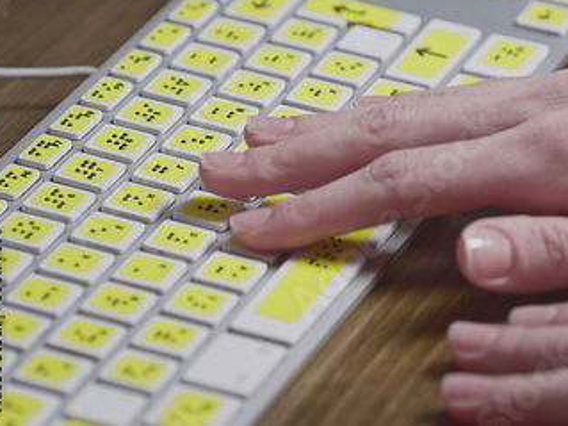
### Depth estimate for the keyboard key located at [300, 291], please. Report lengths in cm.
About 59.4 cm.

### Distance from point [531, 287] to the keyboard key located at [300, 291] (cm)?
About 6.9 cm.

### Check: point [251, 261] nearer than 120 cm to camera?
Yes.

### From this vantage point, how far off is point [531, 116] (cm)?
About 62.9 cm.

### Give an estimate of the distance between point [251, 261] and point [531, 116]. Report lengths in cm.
About 9.9 cm.

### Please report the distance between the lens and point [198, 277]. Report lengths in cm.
About 59.7 cm.

